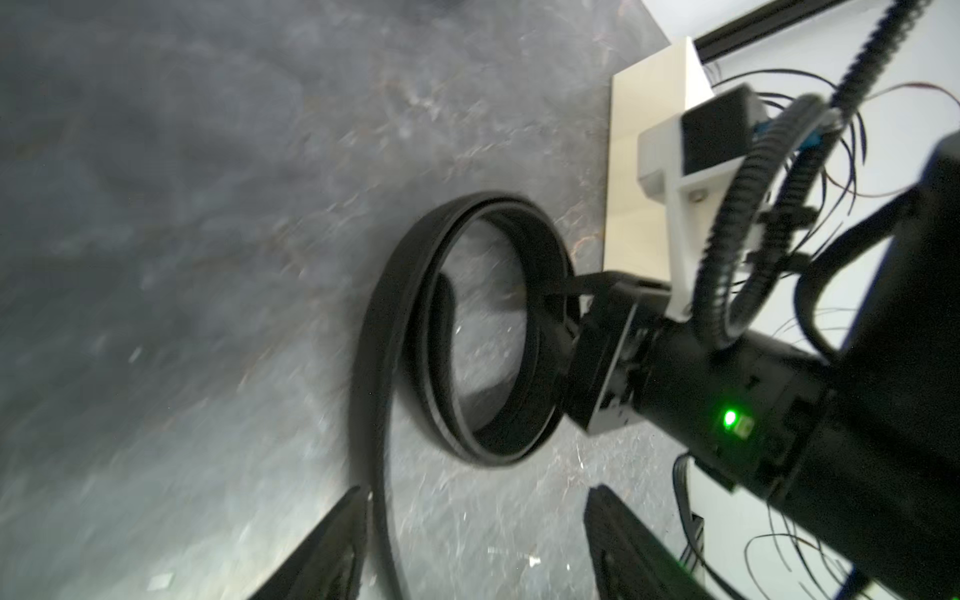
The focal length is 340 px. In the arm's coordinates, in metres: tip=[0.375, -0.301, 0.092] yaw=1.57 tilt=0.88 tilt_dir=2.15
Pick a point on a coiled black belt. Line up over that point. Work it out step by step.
Coiled black belt: pixel (411, 303)
Going straight down, the gripper lands at: (345, 415)
Offset right in the picture ≈ 0.024 m
Offset up in the picture ≈ 0.049 m
Picture right, in the arm's axes = (cos(yaw), sin(yaw)) = (cos(1.57), sin(1.57)) = (0.001, 1.000)
Picture up, in the arm's axes = (-sin(yaw), cos(yaw)) = (-1.000, 0.001)
Move = offset right · picture right + offset up · picture up = 0.024 · (0.001, 1.000) + 0.049 · (-1.000, 0.001) = (-0.049, 0.024) m
Target = tip + move = (0.375, -0.301) + (-0.049, 0.024) = (0.326, -0.277) m
Distance to move = √((-0.049)² + 0.024²) = 0.055 m
Already lined up (within 0.02 m)? 0.055 ≥ 0.02, so no
